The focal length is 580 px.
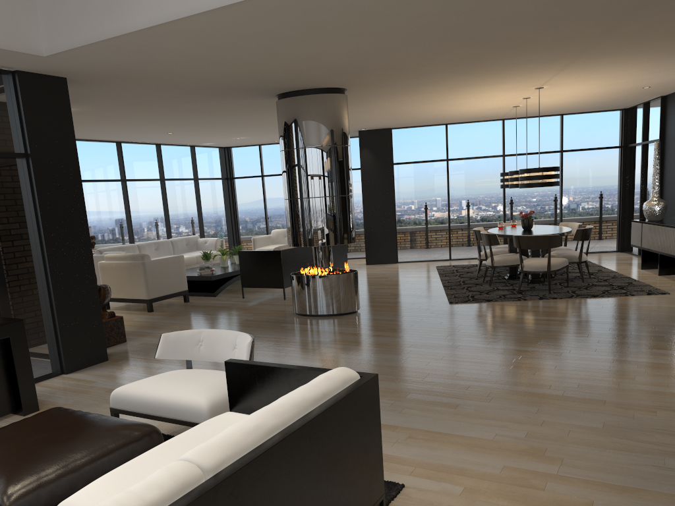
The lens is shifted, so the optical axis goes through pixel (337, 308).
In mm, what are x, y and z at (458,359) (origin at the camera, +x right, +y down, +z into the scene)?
(1074, 450, 5167)

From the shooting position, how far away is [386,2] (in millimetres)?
3867

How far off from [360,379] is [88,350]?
418 cm

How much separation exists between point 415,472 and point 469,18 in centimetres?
335

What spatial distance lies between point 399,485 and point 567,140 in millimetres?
10234

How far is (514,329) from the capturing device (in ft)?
19.9

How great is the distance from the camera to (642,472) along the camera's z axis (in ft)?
9.85

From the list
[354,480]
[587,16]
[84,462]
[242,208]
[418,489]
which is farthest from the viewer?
[242,208]

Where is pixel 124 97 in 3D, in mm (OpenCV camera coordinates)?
(-2399, -2381, 6546)

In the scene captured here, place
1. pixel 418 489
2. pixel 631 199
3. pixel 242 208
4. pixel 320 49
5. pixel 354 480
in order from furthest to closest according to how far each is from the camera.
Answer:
1. pixel 242 208
2. pixel 631 199
3. pixel 320 49
4. pixel 418 489
5. pixel 354 480

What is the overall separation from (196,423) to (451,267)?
27.1ft

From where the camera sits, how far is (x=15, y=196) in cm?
513

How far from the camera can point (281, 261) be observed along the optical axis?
8634 mm

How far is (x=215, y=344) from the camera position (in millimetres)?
3869

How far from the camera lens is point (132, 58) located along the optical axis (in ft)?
16.0

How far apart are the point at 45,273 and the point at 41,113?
1432 mm

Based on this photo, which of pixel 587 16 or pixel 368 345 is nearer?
pixel 587 16

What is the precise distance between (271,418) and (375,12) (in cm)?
327

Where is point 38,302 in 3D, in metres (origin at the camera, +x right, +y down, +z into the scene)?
(-2.75, -0.06, 5.36)

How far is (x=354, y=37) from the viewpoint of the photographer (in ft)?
15.4

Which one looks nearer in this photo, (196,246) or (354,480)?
(354,480)

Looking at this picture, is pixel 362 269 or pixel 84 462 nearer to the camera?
pixel 84 462

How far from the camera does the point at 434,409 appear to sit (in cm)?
404
